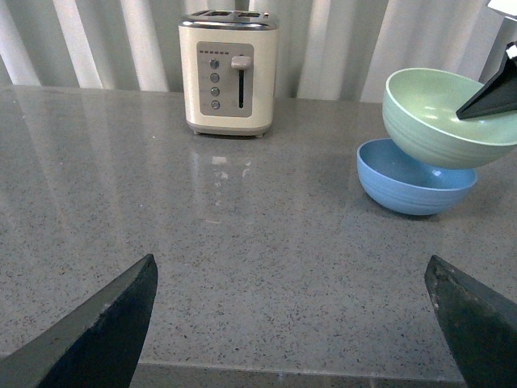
I need to line up with the green bowl @ <422, 100>. How far sideways?
a. left 0.188 m b. right 0.188 m
Answer:
b.
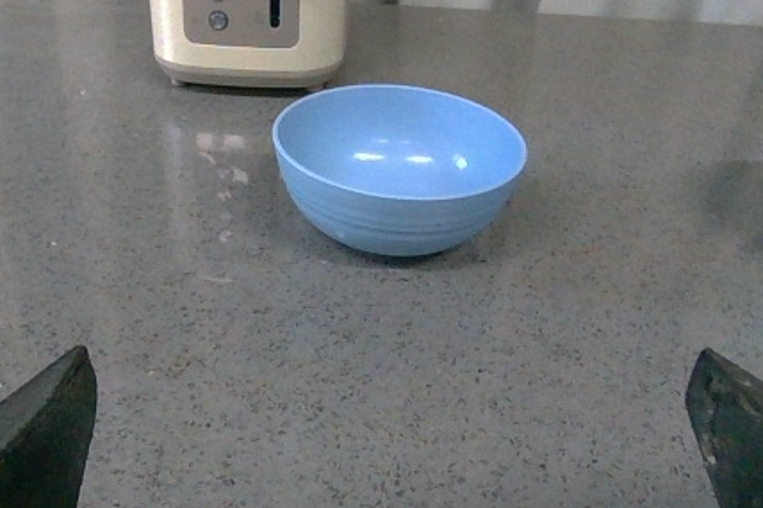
I need to line up with the blue bowl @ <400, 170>. How far sideways?
a. right 0.042 m b. left 0.042 m
Answer:
a.
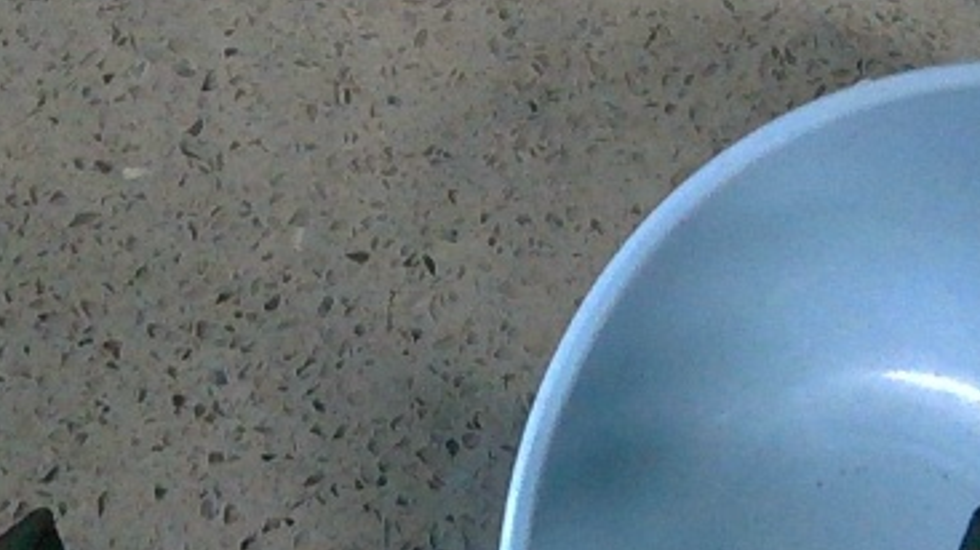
I need to line up with the blue bowl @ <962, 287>. How far sideways?
a. right 0.077 m b. left 0.077 m
Answer:
a.
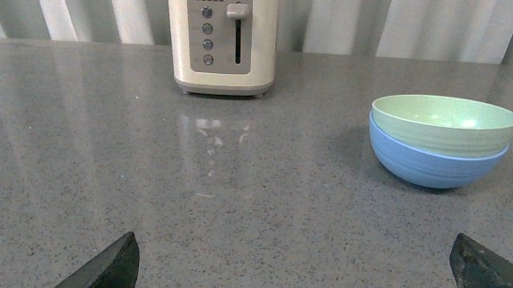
I need to line up with the green bowl @ <449, 133>. How far sideways?
a. left 0.157 m b. right 0.157 m
Answer:
b.
